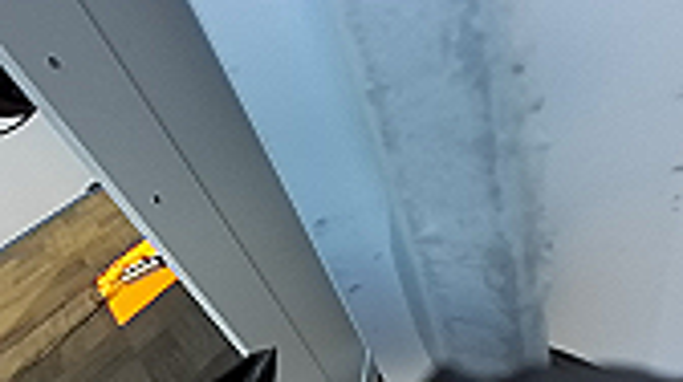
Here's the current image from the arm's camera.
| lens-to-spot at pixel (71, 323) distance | 1.76 m |
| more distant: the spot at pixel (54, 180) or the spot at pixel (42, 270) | The spot at pixel (42, 270) |
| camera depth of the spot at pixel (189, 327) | 1.47 m |
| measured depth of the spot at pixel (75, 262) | 2.18 m |
